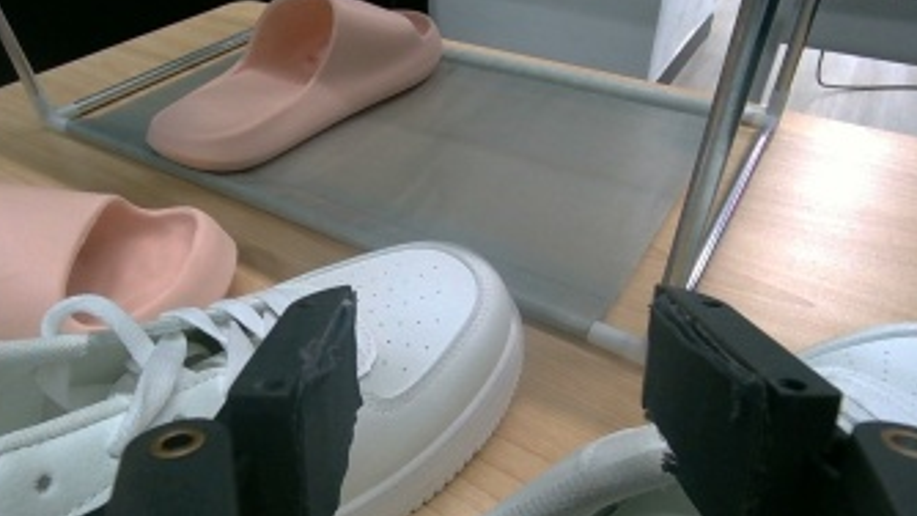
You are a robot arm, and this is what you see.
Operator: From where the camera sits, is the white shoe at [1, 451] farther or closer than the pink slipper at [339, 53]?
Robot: closer
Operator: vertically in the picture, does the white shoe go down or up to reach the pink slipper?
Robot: up
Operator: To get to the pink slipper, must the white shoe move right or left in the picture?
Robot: right
